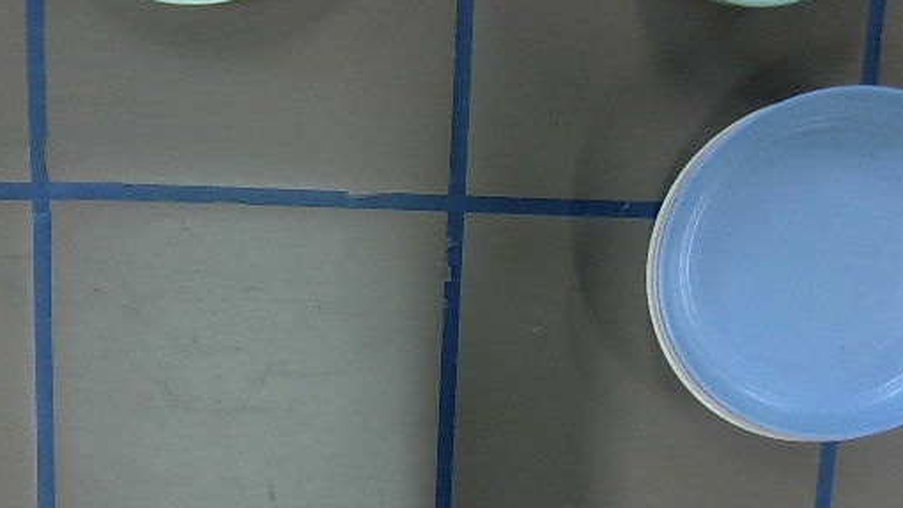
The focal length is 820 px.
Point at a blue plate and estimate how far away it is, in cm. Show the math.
Pixel: (818, 254)
Edge pixels: (817, 92), (817, 439)
Size in the image = 439 − 92 = 347 px
Actual size ≈ 20.1 cm
Distance from the camera = focal length × actual size ÷ size in the image = 820 × 20.1 ÷ 347 = 47.5 cm
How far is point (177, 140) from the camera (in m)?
0.477
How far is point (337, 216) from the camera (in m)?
0.485
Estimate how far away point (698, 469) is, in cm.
51.5
